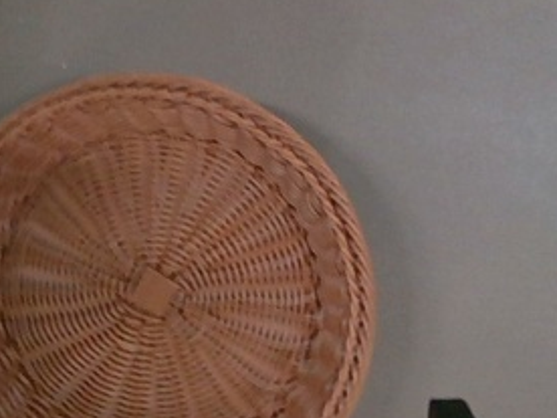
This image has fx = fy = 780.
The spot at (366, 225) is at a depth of 54.3 cm.
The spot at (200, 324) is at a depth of 54.1 cm.
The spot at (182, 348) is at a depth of 54.4 cm.
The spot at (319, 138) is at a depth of 53.8 cm.
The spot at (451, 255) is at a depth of 54.0 cm.
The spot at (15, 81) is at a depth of 54.9 cm.
